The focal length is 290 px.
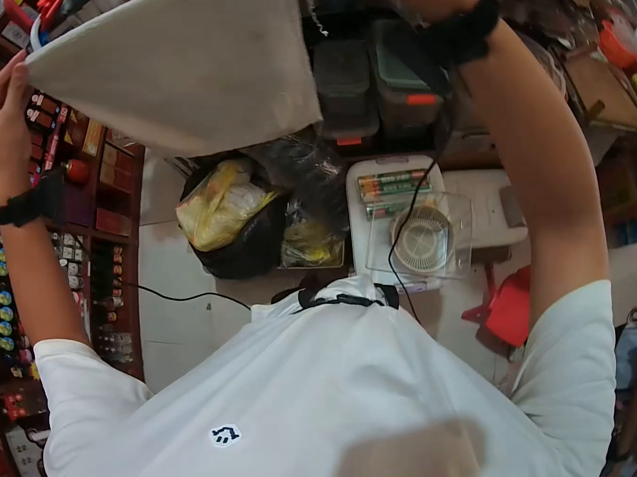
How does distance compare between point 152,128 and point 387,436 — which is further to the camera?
point 152,128

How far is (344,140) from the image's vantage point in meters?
1.004

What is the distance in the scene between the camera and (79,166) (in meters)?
1.290

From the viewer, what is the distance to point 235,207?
3.365 feet

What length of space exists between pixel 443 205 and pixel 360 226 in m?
0.302

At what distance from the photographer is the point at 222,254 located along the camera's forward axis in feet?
3.680

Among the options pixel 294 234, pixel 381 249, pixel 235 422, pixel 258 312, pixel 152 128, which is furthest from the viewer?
pixel 294 234

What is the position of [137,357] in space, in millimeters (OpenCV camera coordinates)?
(-1229, 866, 1628)

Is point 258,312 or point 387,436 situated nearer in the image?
point 387,436

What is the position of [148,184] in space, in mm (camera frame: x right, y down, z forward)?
(-1209, -389, 1803)

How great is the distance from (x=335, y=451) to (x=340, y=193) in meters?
0.938

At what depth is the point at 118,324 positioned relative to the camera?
1580 millimetres

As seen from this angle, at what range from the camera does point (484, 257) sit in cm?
140.7

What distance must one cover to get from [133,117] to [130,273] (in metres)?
1.706

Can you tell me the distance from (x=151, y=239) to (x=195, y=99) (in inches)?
64.90

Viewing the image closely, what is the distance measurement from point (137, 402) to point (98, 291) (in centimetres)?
167.0

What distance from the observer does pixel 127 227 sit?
1726 millimetres

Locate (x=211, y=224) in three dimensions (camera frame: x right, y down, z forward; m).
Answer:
(-0.391, -0.051, 1.023)

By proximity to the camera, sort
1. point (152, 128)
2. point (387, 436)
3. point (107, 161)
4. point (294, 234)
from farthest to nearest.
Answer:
point (107, 161)
point (294, 234)
point (152, 128)
point (387, 436)

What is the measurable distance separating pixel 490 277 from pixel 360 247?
0.829m

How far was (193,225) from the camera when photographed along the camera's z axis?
3.425ft

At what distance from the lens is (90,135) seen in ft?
4.362
